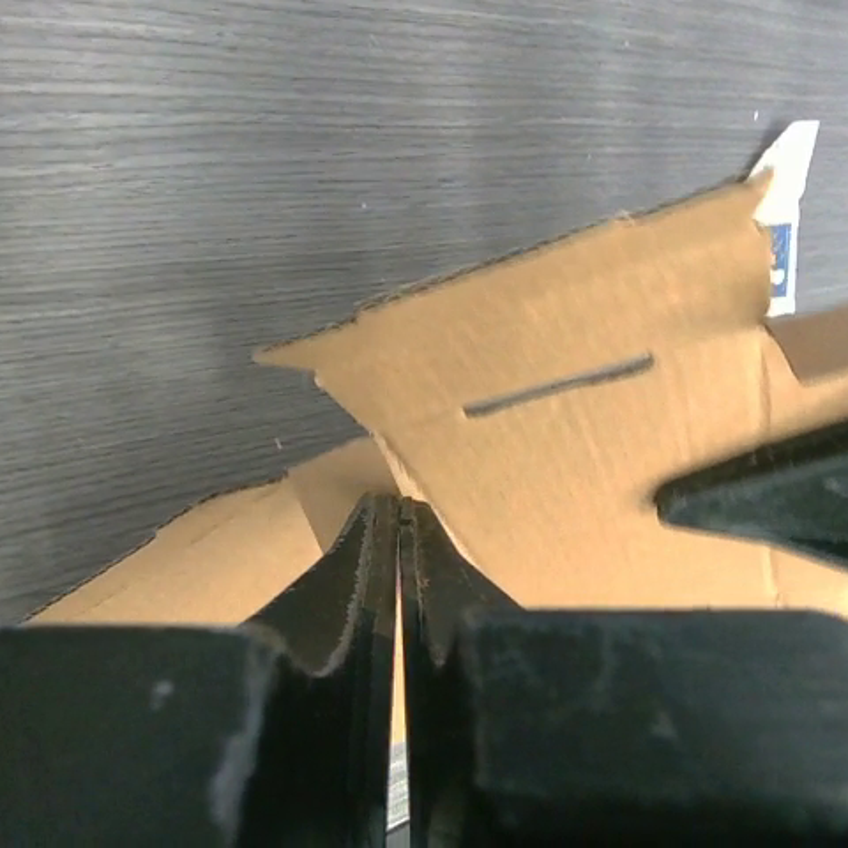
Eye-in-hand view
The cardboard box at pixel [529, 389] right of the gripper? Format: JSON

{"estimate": true}

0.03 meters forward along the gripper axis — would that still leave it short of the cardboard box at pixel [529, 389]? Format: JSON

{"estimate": false}

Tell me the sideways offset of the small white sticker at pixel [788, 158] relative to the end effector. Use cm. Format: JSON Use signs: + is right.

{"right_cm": 19.5}

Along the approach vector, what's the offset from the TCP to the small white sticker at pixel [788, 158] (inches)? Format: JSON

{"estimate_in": 9.5}

